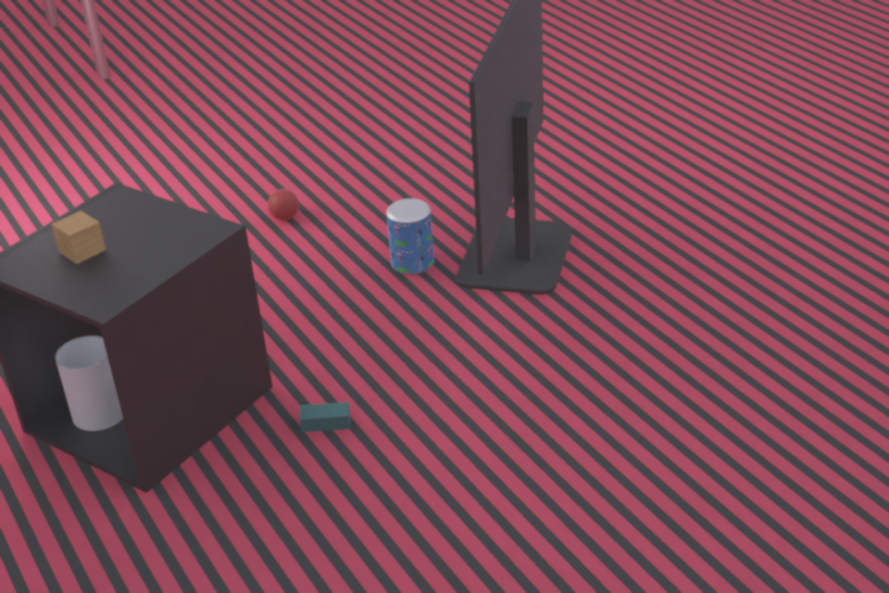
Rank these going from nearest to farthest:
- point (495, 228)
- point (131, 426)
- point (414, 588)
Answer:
point (414, 588) < point (131, 426) < point (495, 228)

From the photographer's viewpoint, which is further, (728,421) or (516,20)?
(516,20)

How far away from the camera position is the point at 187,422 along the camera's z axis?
5.900 ft

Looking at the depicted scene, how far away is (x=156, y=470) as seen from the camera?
1772 mm

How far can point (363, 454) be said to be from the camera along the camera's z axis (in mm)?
1809

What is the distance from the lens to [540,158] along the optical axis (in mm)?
2487

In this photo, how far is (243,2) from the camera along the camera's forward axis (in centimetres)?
324.4

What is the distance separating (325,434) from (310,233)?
1.832ft

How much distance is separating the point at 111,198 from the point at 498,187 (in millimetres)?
580

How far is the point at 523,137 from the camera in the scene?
2.041 m

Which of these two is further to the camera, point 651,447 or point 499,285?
point 499,285

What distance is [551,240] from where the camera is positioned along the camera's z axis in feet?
7.297

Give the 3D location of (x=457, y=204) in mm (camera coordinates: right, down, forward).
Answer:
(23, -169, 2362)

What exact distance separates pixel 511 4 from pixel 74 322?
2.677 ft

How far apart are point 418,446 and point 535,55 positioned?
75.2 centimetres

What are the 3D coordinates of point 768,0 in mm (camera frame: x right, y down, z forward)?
(772, -706, 3066)

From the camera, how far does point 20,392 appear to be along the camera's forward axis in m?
1.853
